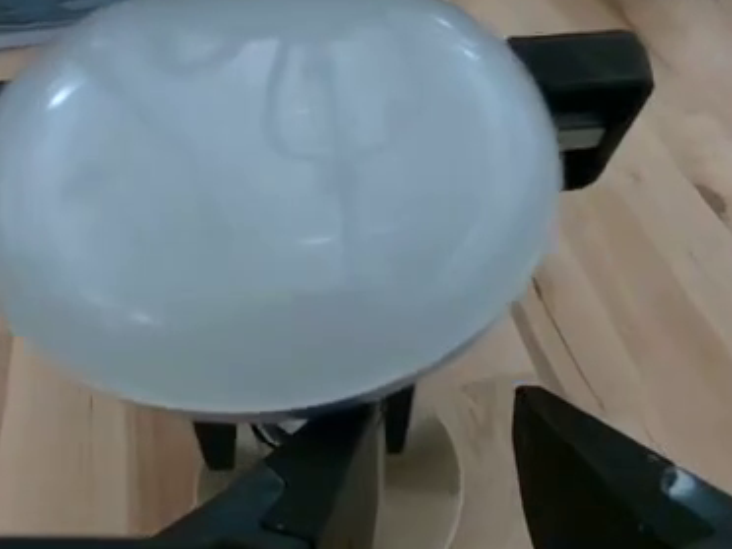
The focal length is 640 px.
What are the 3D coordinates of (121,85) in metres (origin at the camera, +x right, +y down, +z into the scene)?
(-0.038, -0.030, 0.102)

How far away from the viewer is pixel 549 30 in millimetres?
453

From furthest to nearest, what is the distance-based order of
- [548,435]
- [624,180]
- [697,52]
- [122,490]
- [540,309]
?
[697,52] > [624,180] > [540,309] > [122,490] > [548,435]

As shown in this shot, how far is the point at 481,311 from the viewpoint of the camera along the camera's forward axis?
0.088 meters

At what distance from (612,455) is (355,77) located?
0.066m

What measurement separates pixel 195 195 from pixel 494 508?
18.7 centimetres

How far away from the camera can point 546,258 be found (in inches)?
12.35

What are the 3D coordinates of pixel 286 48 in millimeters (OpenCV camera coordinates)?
(-13, -36, 103)

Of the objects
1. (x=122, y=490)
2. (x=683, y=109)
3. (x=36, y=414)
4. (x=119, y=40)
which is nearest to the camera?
(x=119, y=40)

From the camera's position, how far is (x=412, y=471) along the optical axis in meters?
0.224

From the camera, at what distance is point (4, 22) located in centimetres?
44.1

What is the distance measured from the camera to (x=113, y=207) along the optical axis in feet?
0.301

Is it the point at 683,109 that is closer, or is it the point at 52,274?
the point at 52,274

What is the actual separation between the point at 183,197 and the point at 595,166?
13.1cm

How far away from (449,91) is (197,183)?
0.133 feet

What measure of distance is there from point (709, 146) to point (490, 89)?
331 mm

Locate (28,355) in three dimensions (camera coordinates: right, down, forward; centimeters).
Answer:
(-14.7, 3.5, 27.9)

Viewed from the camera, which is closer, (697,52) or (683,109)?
(683,109)

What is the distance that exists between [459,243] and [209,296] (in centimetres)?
3.4

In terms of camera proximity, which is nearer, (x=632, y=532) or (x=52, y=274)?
(x=632, y=532)

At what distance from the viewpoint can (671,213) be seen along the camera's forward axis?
33.4cm

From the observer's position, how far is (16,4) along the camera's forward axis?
1.503 feet

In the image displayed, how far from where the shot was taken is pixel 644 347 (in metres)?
0.278
